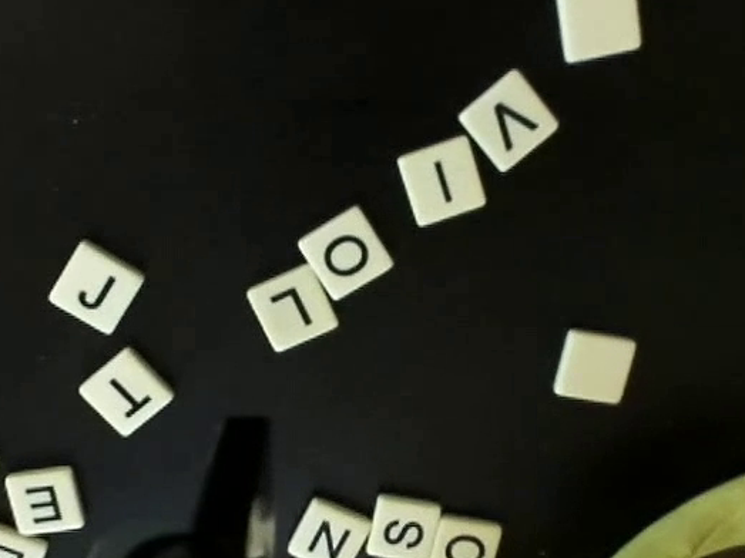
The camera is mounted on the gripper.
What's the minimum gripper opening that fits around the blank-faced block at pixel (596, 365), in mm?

20 millimeters

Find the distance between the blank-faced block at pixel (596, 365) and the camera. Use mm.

289 millimeters

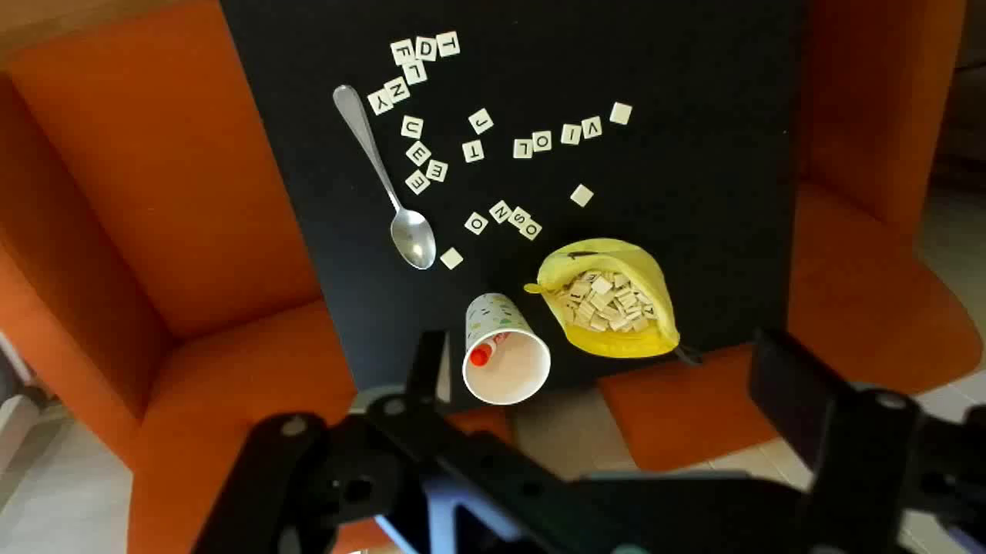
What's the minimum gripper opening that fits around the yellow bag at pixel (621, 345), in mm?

128 millimeters

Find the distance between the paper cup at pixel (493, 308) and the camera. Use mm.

610 millimeters

